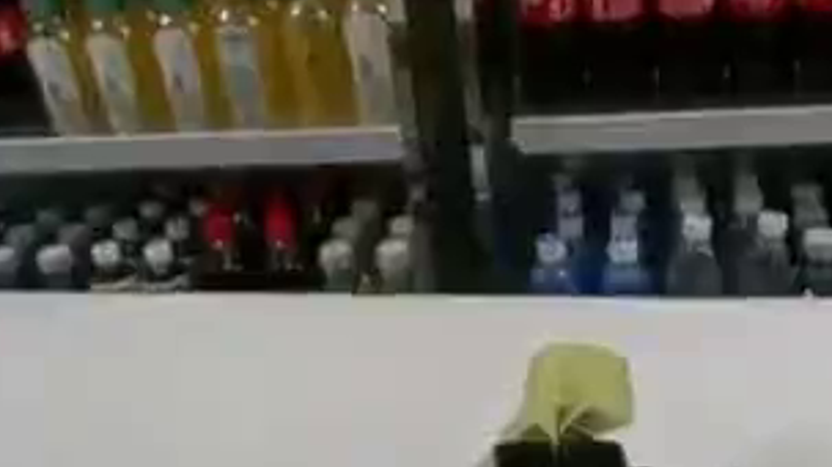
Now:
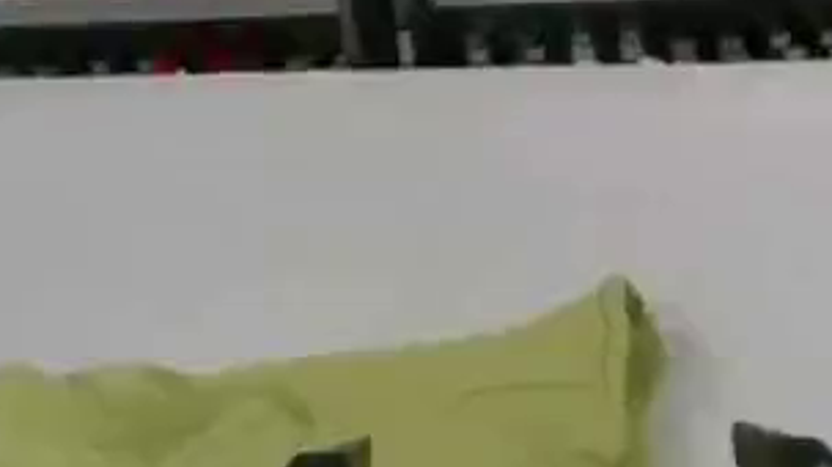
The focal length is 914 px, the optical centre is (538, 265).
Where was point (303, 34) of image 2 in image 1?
[371, 179]
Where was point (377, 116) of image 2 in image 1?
[426, 385]
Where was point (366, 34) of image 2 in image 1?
[439, 183]
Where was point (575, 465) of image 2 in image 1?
out of view
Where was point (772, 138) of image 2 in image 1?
out of view
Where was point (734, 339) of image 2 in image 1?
out of view
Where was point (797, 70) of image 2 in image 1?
out of view
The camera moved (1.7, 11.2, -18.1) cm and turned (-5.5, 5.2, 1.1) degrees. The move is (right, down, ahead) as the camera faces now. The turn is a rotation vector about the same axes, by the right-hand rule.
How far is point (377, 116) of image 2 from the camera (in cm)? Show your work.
Match in image 1: (426, 385)
Lens distortion: small
Without the rotation = (426, 385) rotated by (5.5, -5.2, -1.1) degrees = (343, 301)
Parallax in y = 301 - 116 = 185 px
Pixels from centre = 301 - 265 = 36 px
Depth = (focal length * move down - pixels from centre * move ahead) / parallax = (914 * 11.2 - 36 * (-18.1)) / 185 = (10236.8 - (-651.6)) / 185 = 10888.4 / 185 = 58.9 cm
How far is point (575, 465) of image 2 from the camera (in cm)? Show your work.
Match in image 1: out of view, so can't triangulate
Depth by eye ≈ 30.9 cm
